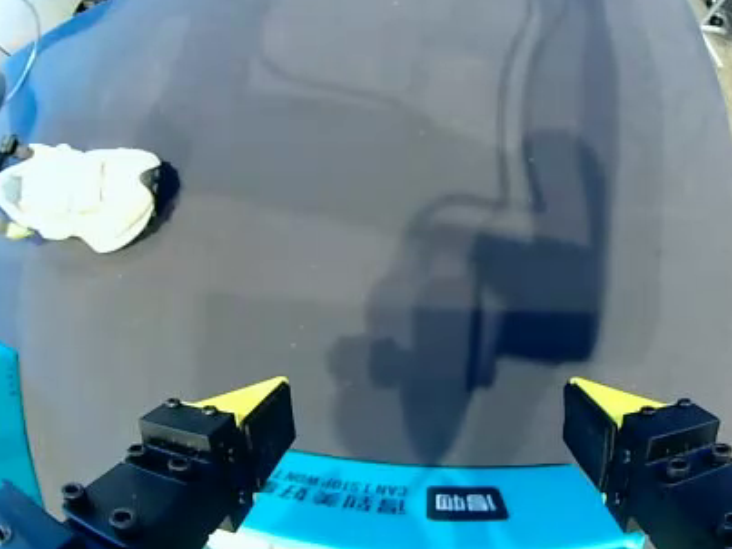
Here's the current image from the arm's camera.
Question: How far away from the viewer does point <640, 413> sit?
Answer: 0.071 m.

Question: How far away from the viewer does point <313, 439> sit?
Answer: 0.330 m.

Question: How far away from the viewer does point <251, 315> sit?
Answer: 0.351 m.

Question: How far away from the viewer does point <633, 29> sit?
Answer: 0.312 m.

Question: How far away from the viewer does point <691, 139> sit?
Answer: 0.291 m.

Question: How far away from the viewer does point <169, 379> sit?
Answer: 0.361 m.

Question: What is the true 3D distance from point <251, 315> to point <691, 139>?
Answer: 0.502 m.

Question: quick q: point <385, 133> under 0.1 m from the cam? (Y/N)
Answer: N.

